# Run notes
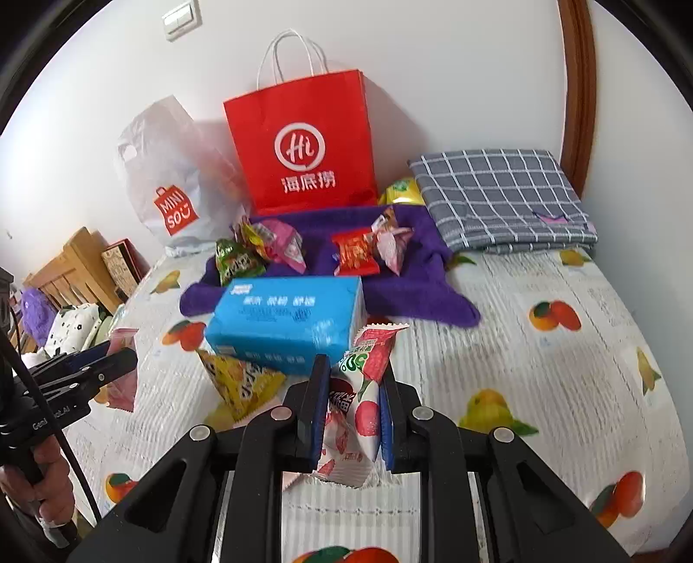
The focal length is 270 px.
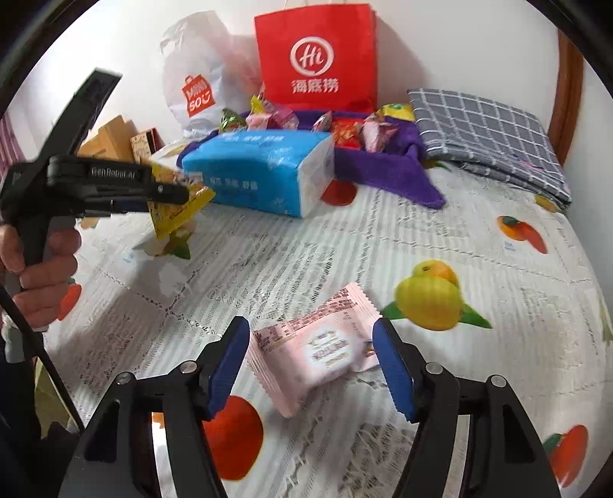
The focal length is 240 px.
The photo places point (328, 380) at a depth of 12 centimeters.
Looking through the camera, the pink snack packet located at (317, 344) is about 12 centimeters away.
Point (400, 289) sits 16 centimeters from the camera.
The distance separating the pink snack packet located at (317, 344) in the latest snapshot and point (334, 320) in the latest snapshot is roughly 2 centimeters.
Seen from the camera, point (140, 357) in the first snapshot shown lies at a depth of 30 centimeters.
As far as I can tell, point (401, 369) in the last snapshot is 7 centimeters from the camera.
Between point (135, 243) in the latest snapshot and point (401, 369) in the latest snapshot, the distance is 28 centimeters.
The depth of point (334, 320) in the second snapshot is 13 centimeters.
